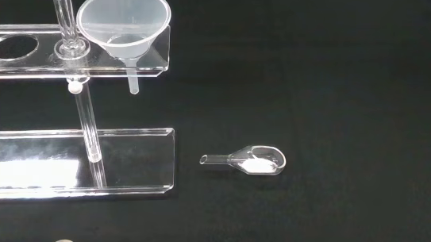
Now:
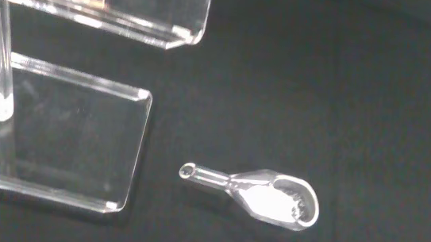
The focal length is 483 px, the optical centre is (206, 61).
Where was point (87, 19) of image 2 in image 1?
[122, 75]
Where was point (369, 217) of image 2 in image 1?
[322, 159]
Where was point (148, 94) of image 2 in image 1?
[171, 129]
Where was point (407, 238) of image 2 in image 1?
[350, 164]
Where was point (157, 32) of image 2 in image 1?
[150, 71]
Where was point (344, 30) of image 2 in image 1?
[285, 61]
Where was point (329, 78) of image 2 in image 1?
[281, 91]
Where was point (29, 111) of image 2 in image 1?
[109, 154]
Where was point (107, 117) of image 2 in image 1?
[152, 147]
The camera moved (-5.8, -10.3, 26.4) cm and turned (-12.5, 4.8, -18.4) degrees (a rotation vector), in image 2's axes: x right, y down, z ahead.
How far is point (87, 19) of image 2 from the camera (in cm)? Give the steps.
Match in image 1: (122, 75)
Lens distortion: small
Corrected for the turn = (122, 75) rotated by (12.5, -4.8, 18.4) degrees = (95, -66)
Shift in y = -66 - 19 = -85 px
Pixels from centre = -66 - 61 = -127 px
Depth = (focal length * move down - pixels from centre * move ahead) / shift = (483 * (-10.3) - (-127) * 26.4) / (-85) = (-4974.9 - (-3352.8)) / (-85) = -1622.1 / (-85) = 19.1 cm
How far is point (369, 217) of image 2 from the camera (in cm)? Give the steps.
Match in image 1: (322, 159)
Lens distortion: small
Corrected for the turn = (322, 159) rotated by (12.5, -4.8, 18.4) degrees = (259, 77)
Shift in y = 77 - 217 = -140 px
Pixels from centre = 77 - 61 = 16 px
Depth = (focal length * move down - pixels from centre * move ahead) / shift = (483 * (-10.3) - 16 * 26.4) / (-140) = (-4974.9 - 422.4) / (-140) = -5397.3 / (-140) = 38.6 cm
